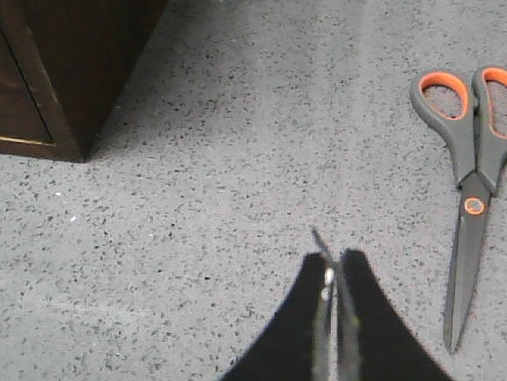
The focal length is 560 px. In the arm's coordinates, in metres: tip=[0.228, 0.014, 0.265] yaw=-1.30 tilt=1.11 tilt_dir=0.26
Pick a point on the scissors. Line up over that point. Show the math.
Scissors: at (481, 149)
Spot straight below the gripper: below the picture
Offset right in the picture: about 0.090 m
Offset up in the picture: about 0.165 m
Picture right, in the arm's axes = (cos(yaw), sin(yaw)) = (cos(-1.30), sin(-1.30)) = (0.267, -0.964)
Picture up, in the arm's axes = (-sin(yaw), cos(yaw)) = (0.964, 0.267)
Move = offset right * picture right + offset up * picture up = 0.090 * (0.267, -0.964) + 0.165 * (0.964, 0.267) = (0.183, -0.043) m
New position = tip + move = (0.228, 0.014) + (0.183, -0.043) = (0.411, -0.029) m
Length of the move = sqrt(0.183^2 + (-0.043)^2) = 0.188 m
Lined up before moving (within 0.02 m)? 0.188 >= 0.02, so no
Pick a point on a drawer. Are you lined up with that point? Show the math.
Drawer: at (0, 104)
Spot straight below the gripper: below the picture
Offset right in the picture: about -0.165 m
Offset up in the picture: about 0.155 m
Picture right, in the arm's axes = (cos(yaw), sin(yaw)) = (cos(-1.30), sin(-1.30)) = (0.267, -0.964)
Picture up, in the arm's axes = (-sin(yaw), cos(yaw)) = (0.964, 0.267)
Move = offset right * picture right + offset up * picture up = -0.165 * (0.267, -0.964) + 0.155 * (0.964, 0.267) = (0.105, 0.200) m
New position = tip + move = (0.228, 0.014) + (0.105, 0.200) = (0.333, 0.214) m
Length of the move = sqrt(0.105^2 + 0.200^2) = 0.226 m
Lined up (within 0.02 m)? 0.226 >= 0.02, so no
